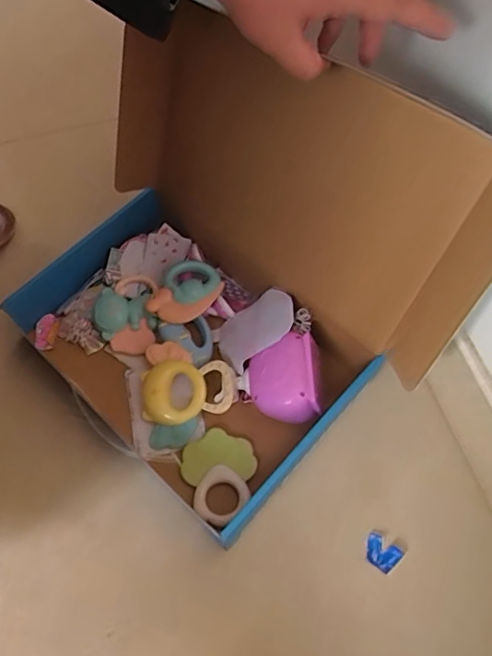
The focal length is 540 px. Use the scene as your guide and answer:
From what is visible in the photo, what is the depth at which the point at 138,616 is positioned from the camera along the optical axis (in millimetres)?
502

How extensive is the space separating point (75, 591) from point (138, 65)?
53.8 cm

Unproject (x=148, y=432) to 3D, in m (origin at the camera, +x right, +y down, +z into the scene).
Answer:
(-0.102, 0.107, 0.565)

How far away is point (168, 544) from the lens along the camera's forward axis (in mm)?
531

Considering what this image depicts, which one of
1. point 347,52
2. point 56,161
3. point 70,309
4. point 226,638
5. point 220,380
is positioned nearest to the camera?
point 347,52

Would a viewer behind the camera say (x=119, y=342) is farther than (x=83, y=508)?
Yes

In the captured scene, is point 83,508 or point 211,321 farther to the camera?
point 211,321

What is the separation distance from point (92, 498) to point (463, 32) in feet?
1.71

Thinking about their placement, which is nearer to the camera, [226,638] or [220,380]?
[226,638]

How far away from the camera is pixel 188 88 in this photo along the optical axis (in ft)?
1.82

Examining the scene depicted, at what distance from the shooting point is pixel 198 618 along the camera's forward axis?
505 millimetres

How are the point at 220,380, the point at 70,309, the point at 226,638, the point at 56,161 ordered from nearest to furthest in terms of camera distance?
the point at 226,638 < the point at 220,380 < the point at 70,309 < the point at 56,161

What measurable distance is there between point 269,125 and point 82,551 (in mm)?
453

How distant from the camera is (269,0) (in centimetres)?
30.5

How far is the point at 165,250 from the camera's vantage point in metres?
0.65

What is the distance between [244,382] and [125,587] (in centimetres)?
21.9

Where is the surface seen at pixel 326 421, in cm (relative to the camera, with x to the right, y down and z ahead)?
(7.5, 8.7, 52.5)

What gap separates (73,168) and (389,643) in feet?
2.33

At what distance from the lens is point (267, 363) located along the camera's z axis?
1.773ft

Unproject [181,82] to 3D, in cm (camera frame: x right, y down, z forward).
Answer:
(-6.9, -26.3, 55.4)

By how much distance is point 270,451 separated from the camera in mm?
554

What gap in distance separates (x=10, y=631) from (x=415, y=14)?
58.1 cm

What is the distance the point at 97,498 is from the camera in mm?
545
